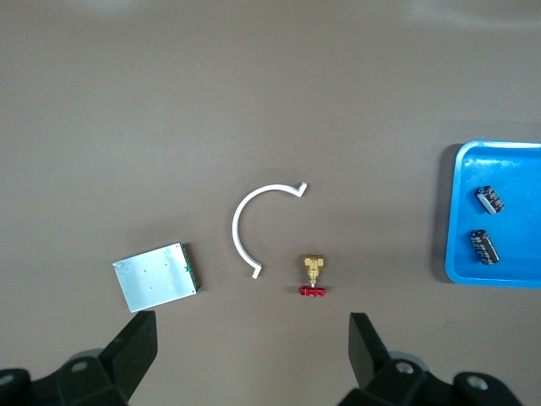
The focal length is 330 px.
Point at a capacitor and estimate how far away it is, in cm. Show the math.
Location: (483, 246)
Edges: (475, 230), (492, 264)
Size in pixels = √((492 - 475)² + (264 - 230)²) = 38 px
Actual size ≈ 6.8 cm
Distance = focal length · actual size / size in pixels = 330 · 6.8 / 38 = 59.1 cm
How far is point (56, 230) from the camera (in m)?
0.623
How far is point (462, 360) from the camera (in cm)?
64.4
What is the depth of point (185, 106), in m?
0.603
